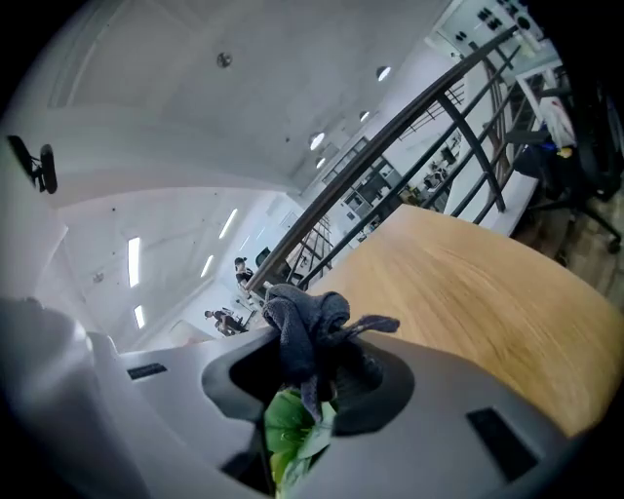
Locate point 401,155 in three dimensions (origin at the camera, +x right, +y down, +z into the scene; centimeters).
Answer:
(413.4, -450.9, 548.6)

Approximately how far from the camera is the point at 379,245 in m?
0.470

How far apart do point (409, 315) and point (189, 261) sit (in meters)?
6.322

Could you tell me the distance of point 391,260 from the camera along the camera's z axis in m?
0.366

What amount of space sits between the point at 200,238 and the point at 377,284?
18.463 feet

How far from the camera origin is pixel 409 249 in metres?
0.336

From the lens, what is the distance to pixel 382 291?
31.6 cm

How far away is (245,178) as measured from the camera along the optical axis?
202.3cm

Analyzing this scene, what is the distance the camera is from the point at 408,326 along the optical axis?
20.6 cm

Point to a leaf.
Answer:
(292, 429)

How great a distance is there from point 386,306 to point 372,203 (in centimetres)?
760.6

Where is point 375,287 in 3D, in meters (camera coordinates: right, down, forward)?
(0.159, 0.088, 0.344)

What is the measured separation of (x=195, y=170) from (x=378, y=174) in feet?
24.578

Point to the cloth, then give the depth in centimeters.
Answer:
[304,331], 7.6 centimeters

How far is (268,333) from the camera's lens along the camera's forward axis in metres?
0.076

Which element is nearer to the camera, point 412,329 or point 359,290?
point 412,329

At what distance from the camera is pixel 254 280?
2.694ft

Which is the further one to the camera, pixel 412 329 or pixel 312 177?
pixel 312 177

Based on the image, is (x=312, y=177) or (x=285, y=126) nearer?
(x=285, y=126)
